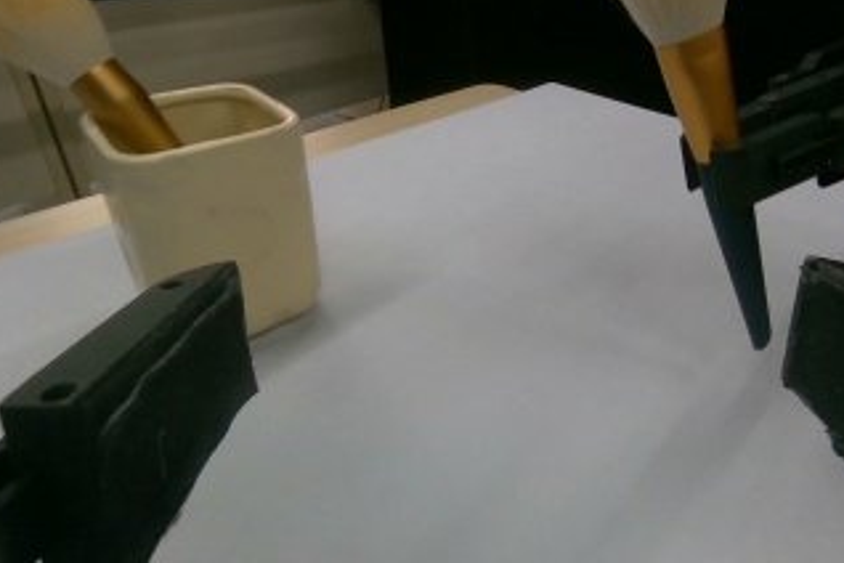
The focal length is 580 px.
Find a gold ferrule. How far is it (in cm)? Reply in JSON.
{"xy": [696, 65], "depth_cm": 18.9}
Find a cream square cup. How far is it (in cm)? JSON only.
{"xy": [208, 197], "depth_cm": 24.2}
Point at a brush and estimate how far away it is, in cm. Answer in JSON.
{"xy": [38, 25], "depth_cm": 22.6}
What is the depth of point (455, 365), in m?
0.284
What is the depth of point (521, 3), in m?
1.333
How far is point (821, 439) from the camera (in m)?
0.250
